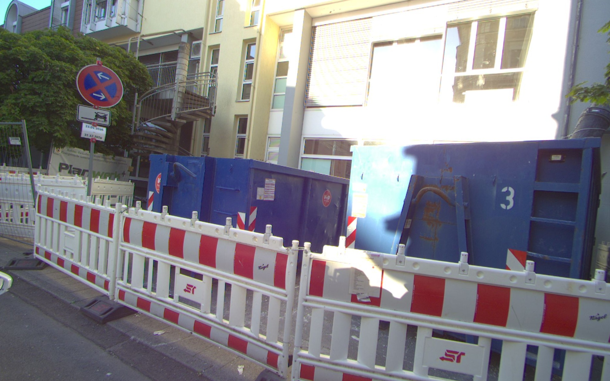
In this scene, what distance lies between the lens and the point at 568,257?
107 inches

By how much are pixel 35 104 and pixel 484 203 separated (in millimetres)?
9790

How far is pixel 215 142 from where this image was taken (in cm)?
1263

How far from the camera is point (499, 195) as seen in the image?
299 centimetres

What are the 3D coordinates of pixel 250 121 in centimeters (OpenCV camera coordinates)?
(-211, -282, 1180)

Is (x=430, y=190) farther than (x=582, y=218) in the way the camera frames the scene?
Yes

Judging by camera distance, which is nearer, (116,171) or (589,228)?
(589,228)

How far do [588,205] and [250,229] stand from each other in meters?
3.43

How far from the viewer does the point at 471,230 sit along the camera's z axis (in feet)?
10.2

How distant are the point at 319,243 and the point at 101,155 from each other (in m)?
8.61

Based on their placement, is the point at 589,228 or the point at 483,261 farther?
the point at 483,261

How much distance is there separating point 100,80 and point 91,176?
659 cm

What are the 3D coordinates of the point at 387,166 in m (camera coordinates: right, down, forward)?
(0.98, -0.38, 3.78)

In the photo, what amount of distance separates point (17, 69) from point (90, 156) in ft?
9.22

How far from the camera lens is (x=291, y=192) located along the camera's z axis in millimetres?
4735

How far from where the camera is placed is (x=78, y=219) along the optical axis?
3.76 meters

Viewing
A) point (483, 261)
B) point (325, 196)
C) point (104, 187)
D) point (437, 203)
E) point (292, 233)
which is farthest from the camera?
point (104, 187)

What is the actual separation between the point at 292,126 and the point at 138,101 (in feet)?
16.3

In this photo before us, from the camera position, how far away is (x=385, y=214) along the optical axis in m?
3.76

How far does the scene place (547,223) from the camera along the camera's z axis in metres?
2.75

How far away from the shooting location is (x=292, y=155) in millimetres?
11440

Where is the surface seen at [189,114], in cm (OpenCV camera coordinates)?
(-378, -263, 1010)

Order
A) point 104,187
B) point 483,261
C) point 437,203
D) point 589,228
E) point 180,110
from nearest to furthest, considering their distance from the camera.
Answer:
1. point 589,228
2. point 483,261
3. point 437,203
4. point 104,187
5. point 180,110
